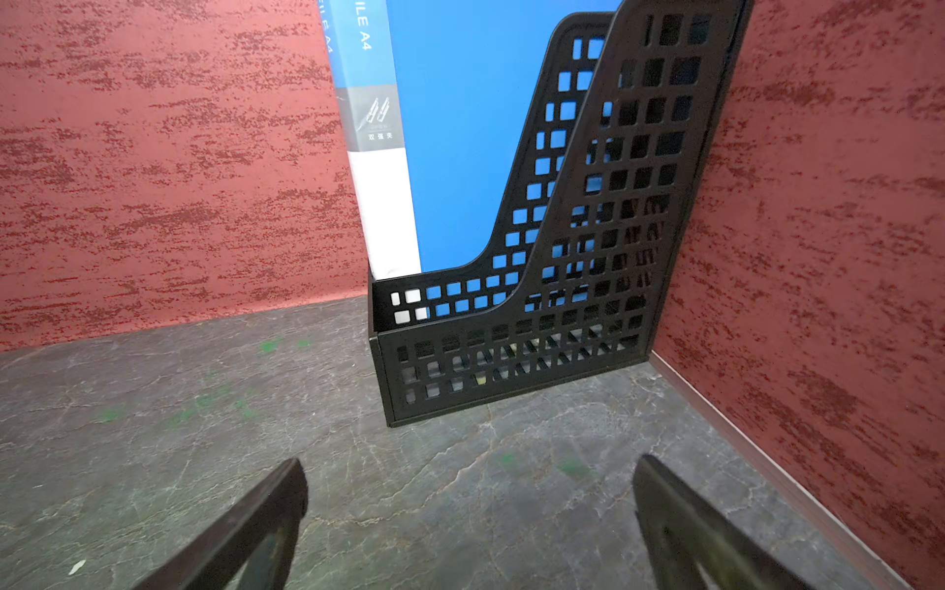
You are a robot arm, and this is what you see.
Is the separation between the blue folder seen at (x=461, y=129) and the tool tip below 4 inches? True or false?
false
